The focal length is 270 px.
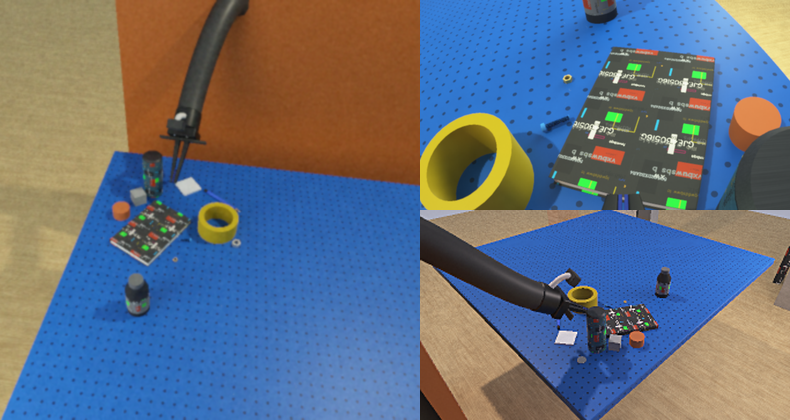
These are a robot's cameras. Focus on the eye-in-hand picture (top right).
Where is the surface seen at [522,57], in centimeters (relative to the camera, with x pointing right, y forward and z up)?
(-11.8, 37.0, 6.6)

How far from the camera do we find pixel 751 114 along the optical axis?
21.0cm

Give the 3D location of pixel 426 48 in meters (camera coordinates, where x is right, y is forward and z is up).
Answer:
(-0.367, 0.466, 0.112)

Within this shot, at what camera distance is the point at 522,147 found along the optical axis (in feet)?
0.87

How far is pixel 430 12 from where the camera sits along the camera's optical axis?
622 millimetres

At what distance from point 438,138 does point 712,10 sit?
403mm

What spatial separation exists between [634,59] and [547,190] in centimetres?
17.0

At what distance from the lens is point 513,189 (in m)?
0.20

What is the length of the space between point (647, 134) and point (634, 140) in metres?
0.01

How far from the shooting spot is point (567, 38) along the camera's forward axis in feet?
1.25

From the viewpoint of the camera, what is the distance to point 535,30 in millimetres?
415

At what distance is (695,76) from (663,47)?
3.11 inches

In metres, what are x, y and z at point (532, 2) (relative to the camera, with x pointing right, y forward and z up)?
(-0.145, 0.497, 0.201)

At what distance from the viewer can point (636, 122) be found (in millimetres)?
244

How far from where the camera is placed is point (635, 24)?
37.9 cm

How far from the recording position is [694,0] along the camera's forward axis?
407mm
